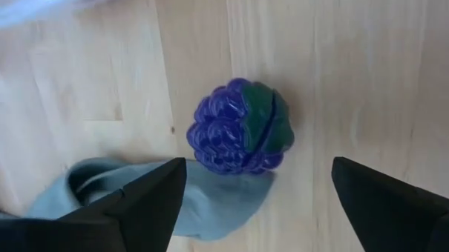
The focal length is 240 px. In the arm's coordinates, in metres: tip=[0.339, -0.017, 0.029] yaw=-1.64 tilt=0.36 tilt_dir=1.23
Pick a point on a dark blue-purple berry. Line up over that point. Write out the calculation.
Dark blue-purple berry: pixel (239, 126)
Where the gripper would land: (261, 169)
Gap right in the image ~ -0.010 m
Gap up in the image ~ 0.021 m
Image right, in the arm's axes = (cos(yaw), sin(yaw)) = (cos(-1.64), sin(-1.64)) = (-0.069, -0.998)
Image up, in the arm's axes = (-sin(yaw), cos(yaw)) = (0.998, -0.069)
Move = gap right * image right + gap up * image up = -0.010 * (-0.069, -0.998) + 0.021 * (0.998, -0.069) = (0.022, 0.009) m
New position = tip + move = (0.339, -0.017) + (0.022, 0.009) = (0.361, -0.008) m
Distance to move = sqrt(0.022**2 + 0.009**2) = 0.024 m
Lined up before the move (within 0.02 m)? 0.024 >= 0.02, so no
